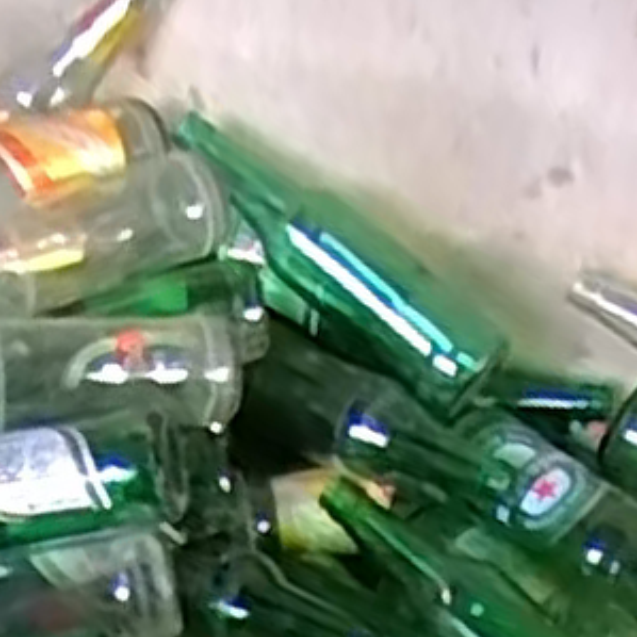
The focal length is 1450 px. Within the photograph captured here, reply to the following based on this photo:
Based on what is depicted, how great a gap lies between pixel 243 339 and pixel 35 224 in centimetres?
14.6

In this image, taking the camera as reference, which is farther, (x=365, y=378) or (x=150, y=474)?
(x=365, y=378)

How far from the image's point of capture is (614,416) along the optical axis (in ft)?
3.00

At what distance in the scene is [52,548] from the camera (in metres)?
0.83

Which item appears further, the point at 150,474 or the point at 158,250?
the point at 158,250

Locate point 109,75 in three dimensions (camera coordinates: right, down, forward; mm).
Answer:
(-140, -162, 999)

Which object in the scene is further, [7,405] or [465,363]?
[465,363]

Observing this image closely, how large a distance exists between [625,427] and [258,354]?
23.5cm

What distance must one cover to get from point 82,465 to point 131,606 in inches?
3.31

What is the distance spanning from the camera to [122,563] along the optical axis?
2.760ft

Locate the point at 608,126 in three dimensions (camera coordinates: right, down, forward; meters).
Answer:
(0.170, -0.111, 0.861)

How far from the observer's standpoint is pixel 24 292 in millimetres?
849

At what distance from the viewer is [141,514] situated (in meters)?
0.81

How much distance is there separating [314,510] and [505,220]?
0.723ft

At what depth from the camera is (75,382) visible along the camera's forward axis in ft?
2.87

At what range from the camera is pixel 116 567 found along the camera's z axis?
33.18 inches

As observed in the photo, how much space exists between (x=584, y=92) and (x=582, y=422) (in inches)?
8.50

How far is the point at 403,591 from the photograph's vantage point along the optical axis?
0.86 m

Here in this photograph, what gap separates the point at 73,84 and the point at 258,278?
0.17 metres

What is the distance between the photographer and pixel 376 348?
0.92 metres

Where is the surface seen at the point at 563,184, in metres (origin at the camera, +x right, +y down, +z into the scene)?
(0.149, -0.081, 0.892)
